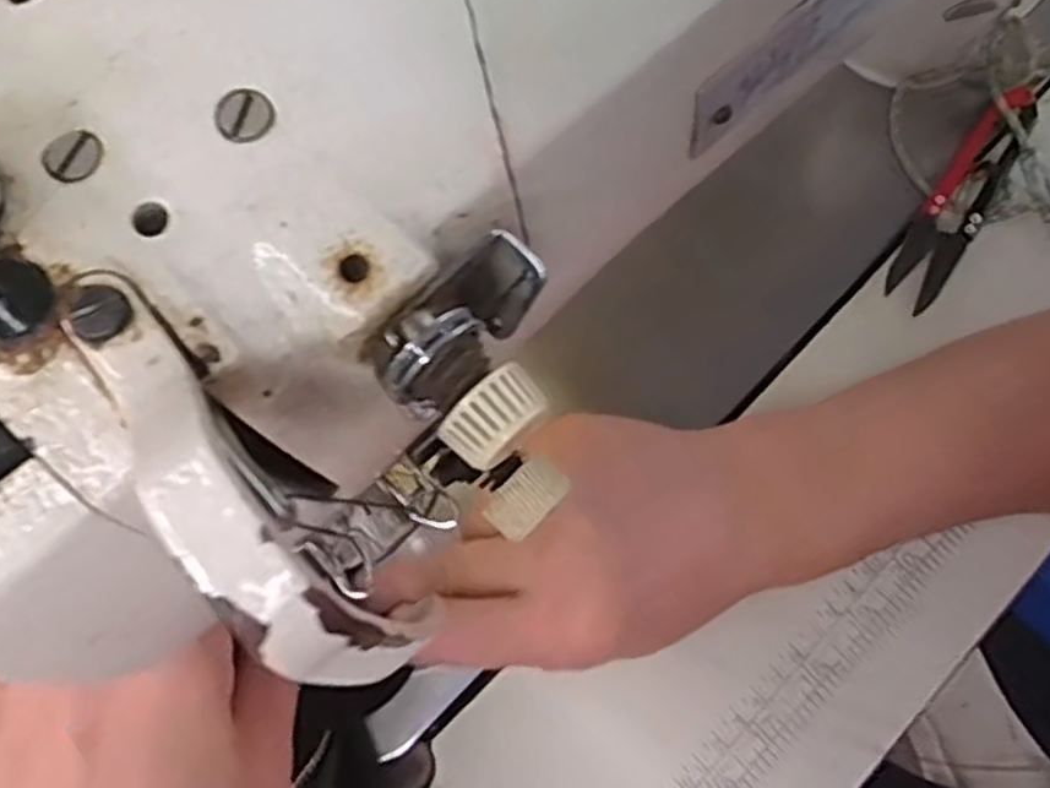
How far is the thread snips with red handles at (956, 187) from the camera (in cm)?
36.7
